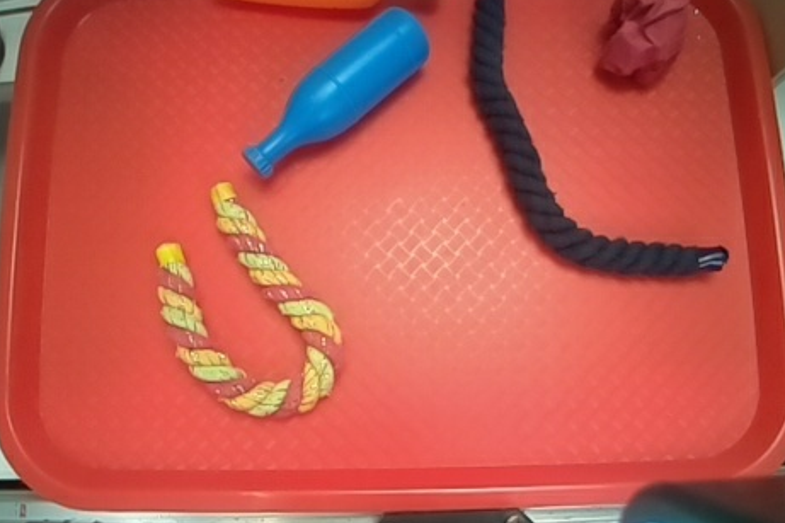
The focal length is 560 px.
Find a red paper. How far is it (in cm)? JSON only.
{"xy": [646, 28], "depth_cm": 27.4}
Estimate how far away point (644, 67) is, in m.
0.283
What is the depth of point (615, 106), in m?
0.285
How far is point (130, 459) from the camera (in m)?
0.262
